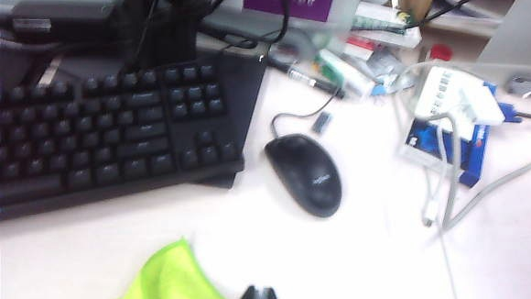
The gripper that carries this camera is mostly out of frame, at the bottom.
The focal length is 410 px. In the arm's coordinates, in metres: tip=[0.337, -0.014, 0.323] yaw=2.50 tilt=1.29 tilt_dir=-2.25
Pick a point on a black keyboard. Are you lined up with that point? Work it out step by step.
Black keyboard: pixel (111, 130)
Spot straight below the gripper: below the picture
Gap right in the picture: about -0.150 m
Gap up in the picture: about 0.245 m
Picture right, in the arm's axes = (cos(yaw), sin(yaw)) = (cos(2.50), sin(2.50)) = (-0.801, 0.598)
Picture up, in the arm's axes = (-sin(yaw), cos(yaw)) = (-0.598, -0.801)
Move = gap right * picture right + gap up * picture up = -0.150 * (-0.801, 0.598) + 0.245 * (-0.598, -0.801) = (-0.026, -0.286) m
Target = tip + move = (0.337, -0.014) + (-0.026, -0.286) = (0.311, -0.300) m
Length of the move = sqrt((-0.026)^2 + (-0.286)^2) = 0.287 m
Lined up (within 0.02 m)? 0.287 >= 0.02, so no
